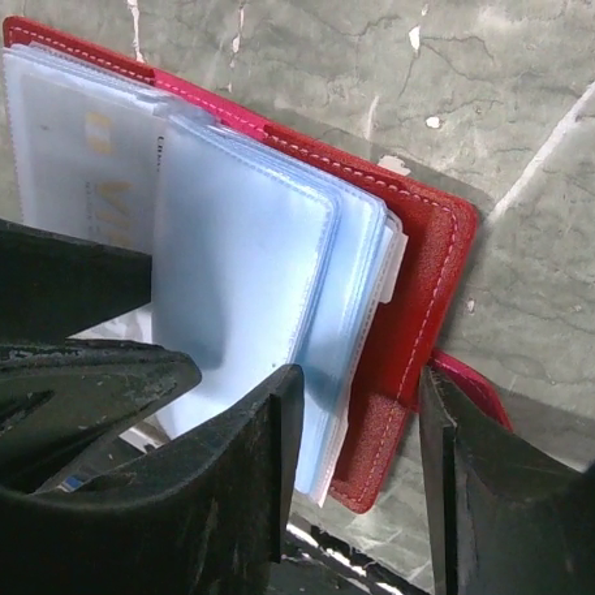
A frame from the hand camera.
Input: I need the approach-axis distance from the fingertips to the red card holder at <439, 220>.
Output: approximately 1.9 cm
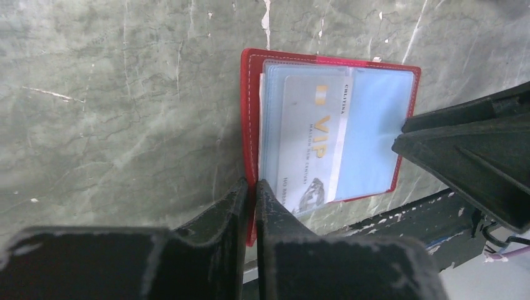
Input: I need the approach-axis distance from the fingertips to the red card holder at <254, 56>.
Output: approximately 5.3 cm
